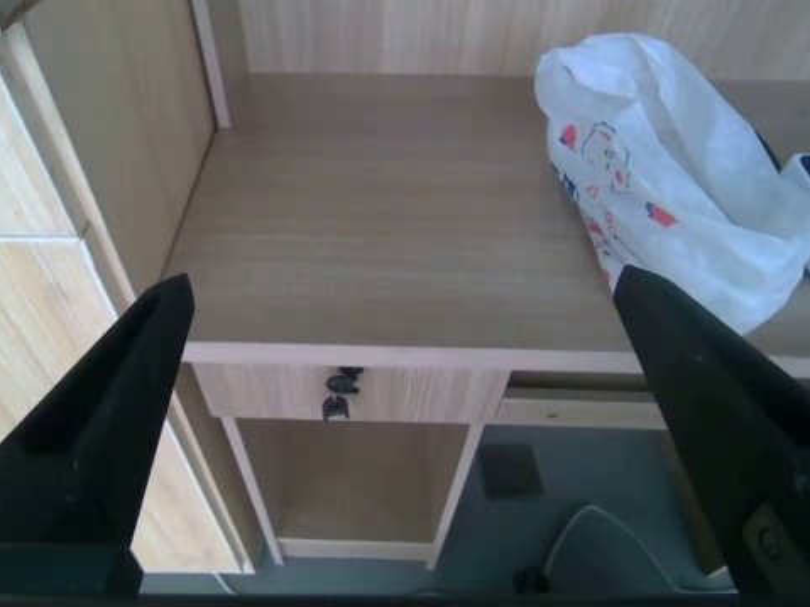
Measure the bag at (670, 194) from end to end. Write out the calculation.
True span ≈ 30.1 cm
Edge pixels: (555, 49), (768, 317)
Span in the image = sqrt((768 - 555)^2 + (317 - 49)^2) = 342 px
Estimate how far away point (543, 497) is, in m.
1.051
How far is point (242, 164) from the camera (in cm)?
59.4
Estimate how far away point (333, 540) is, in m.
0.877
